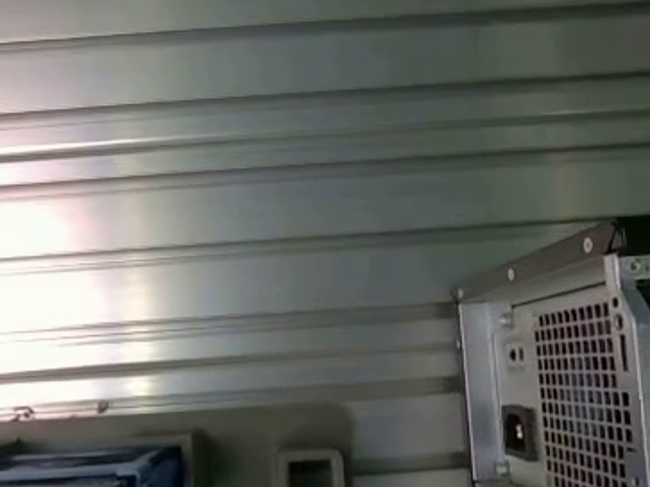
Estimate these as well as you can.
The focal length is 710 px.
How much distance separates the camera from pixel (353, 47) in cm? 40.2
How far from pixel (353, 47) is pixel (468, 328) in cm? 16.4
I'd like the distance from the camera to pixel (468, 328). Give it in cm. 37.0
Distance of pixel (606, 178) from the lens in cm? 40.3
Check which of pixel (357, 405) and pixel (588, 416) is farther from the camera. pixel (357, 405)
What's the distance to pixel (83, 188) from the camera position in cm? 37.4
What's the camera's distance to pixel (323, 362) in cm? 37.0
